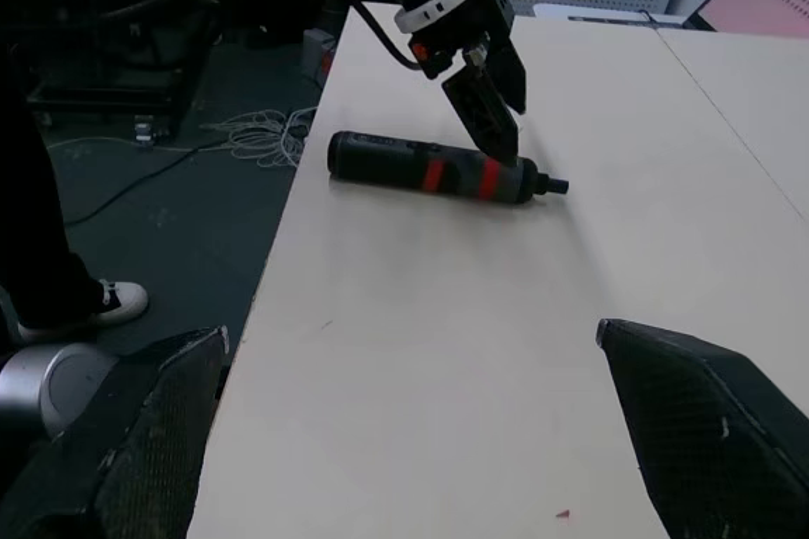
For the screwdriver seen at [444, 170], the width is 0.036 m.
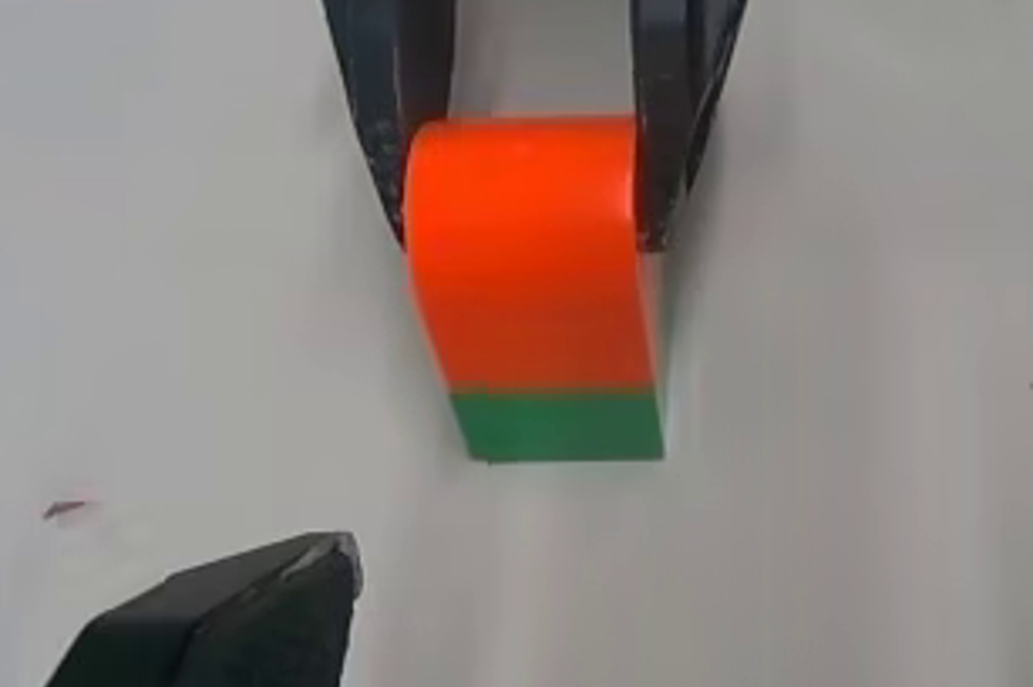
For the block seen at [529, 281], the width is 0.032 m.
